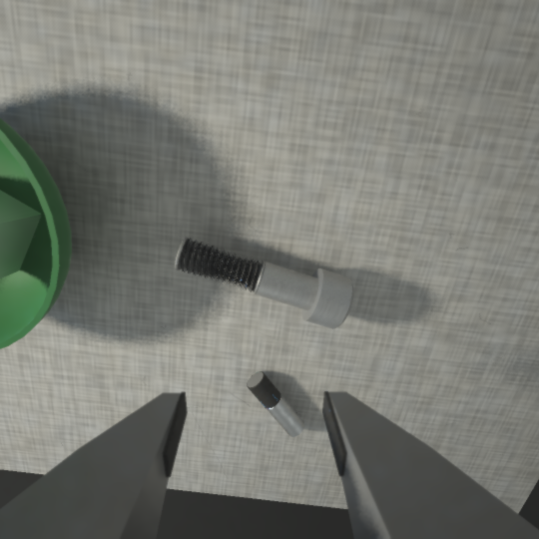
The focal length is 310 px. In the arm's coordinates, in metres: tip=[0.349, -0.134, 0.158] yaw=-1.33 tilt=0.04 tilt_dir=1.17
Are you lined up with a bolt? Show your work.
Bolt: pixel (273, 281)
Spot straight below the gripper: (259, 302)
Offset right in the picture ≈ 0.008 m
Offset up in the picture ≈ 0.024 m
Picture right, in the arm's axes = (cos(yaw), sin(yaw)) = (cos(-1.33), sin(-1.33)) = (0.238, -0.971)
Picture up, in the arm's axes = (-sin(yaw), cos(yaw)) = (0.971, 0.238)
Move = offset right * picture right + offset up * picture up = 0.008 * (0.238, -0.971) + 0.024 * (0.971, 0.238) = (0.025, -0.002) m
New position = tip + move = (0.349, -0.134) + (0.025, -0.002) = (0.374, -0.136) m
Length of the move = sqrt(0.025^2 + (-0.002)^2) = 0.025 m
Lined up (within 0.02 m)? 0.025 >= 0.02, so no
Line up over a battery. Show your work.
Battery: pixel (275, 403)
Spot straight below the gripper: (259, 302)
Offset right in the picture ≈ 0.011 m
Offset up in the picture ≈ -0.067 m
Picture right, in the arm's axes = (cos(yaw), sin(yaw)) = (cos(-1.33), sin(-1.33)) = (0.238, -0.971)
Picture up, in the arm's axes = (-sin(yaw), cos(yaw)) = (0.971, 0.238)
Move = offset right * picture right + offset up * picture up = 0.011 * (0.238, -0.971) + (-0.067) * (0.971, 0.238) = (-0.062, -0.027) m
New position = tip + move = (0.349, -0.134) + (-0.062, -0.027) = (0.287, -0.161) m
Length of the move = sqrt((-0.062)^2 + (-0.027)^2) = 0.068 m
Lined up to begin with (within 0.02 m)? 0.068 >= 0.02, so no
